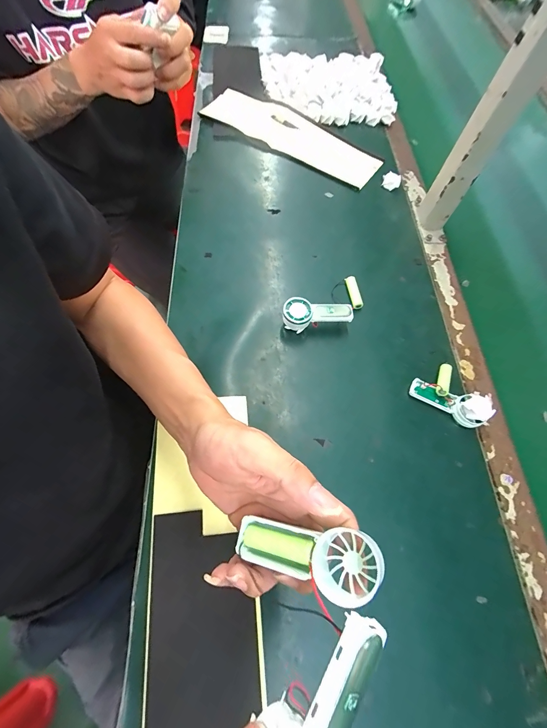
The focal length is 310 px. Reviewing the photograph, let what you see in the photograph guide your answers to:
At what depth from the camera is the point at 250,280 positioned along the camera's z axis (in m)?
0.49

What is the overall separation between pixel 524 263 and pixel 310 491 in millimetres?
656

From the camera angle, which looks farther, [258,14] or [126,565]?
[258,14]

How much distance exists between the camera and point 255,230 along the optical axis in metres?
0.54

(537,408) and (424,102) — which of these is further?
(424,102)

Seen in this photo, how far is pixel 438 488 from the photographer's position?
0.36 meters

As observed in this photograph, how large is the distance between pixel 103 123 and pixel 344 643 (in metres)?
0.89

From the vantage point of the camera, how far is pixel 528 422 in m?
0.49

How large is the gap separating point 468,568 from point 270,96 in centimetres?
95.4

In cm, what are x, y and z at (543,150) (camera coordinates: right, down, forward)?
(63.2, -50.1, 72.9)

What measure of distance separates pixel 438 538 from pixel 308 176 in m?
0.62

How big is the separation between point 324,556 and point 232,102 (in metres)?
0.88

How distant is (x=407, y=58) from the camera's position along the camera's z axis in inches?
36.31

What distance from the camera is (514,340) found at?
19.85 inches

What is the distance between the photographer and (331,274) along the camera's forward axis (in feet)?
1.62

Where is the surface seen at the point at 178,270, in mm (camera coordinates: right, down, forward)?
(-145, -144, 477)

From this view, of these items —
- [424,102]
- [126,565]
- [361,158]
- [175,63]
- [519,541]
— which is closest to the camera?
[519,541]

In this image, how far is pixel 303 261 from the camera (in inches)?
20.15

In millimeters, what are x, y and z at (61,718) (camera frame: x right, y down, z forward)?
(-586, 980, 858)

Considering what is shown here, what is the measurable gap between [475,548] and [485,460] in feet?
0.33

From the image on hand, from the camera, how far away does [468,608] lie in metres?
0.32

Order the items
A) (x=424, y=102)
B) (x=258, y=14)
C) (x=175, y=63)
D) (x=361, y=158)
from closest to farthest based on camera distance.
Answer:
(x=175, y=63)
(x=361, y=158)
(x=424, y=102)
(x=258, y=14)

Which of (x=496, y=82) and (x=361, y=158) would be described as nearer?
(x=496, y=82)
